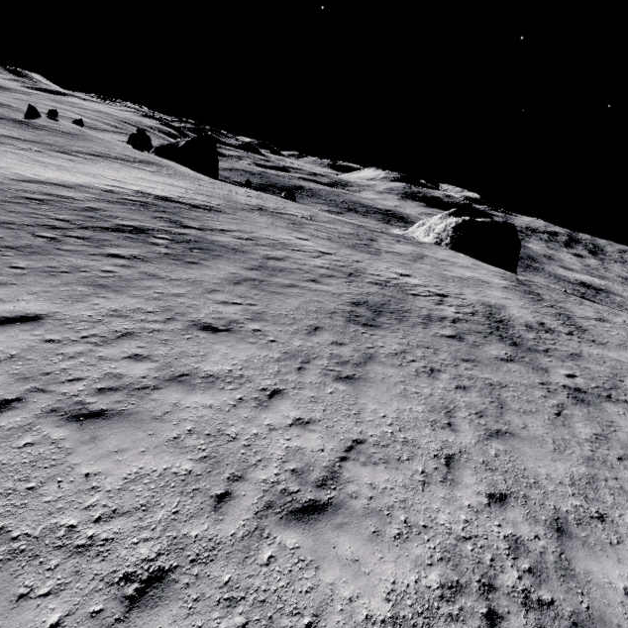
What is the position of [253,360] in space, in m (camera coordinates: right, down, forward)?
(-1.63, 1.23, 8.49)

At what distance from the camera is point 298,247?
829 inches

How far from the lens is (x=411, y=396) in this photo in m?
8.80

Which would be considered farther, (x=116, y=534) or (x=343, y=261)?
(x=343, y=261)

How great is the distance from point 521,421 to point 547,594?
5.02 metres

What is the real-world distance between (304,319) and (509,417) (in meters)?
7.04

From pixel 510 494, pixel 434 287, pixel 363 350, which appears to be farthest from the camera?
pixel 434 287

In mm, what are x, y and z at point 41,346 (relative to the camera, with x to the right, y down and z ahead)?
(-5967, 705, 6955)

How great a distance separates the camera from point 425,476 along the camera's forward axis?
632 cm

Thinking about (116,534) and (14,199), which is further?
(14,199)

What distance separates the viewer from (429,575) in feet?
15.3

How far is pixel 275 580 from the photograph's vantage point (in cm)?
412

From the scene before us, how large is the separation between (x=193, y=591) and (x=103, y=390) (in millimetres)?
4086

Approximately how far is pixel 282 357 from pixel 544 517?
6651mm

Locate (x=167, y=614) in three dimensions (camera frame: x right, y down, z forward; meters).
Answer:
(-1.65, 3.39, 3.58)

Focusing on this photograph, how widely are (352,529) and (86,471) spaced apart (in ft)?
13.7

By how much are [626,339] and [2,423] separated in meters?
29.4

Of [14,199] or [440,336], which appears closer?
[440,336]

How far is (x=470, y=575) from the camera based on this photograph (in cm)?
480

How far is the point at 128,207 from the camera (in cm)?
1893

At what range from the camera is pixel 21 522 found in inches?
158

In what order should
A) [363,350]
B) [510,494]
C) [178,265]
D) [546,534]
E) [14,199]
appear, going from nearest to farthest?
[546,534], [510,494], [363,350], [178,265], [14,199]

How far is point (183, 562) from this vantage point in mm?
4056
